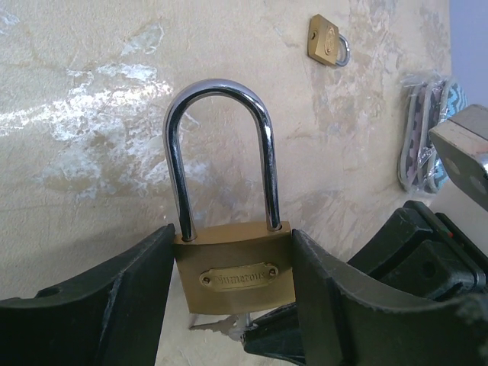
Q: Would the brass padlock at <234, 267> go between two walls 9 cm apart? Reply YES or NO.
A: YES.
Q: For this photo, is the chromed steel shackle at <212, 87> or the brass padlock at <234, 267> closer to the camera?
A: chromed steel shackle
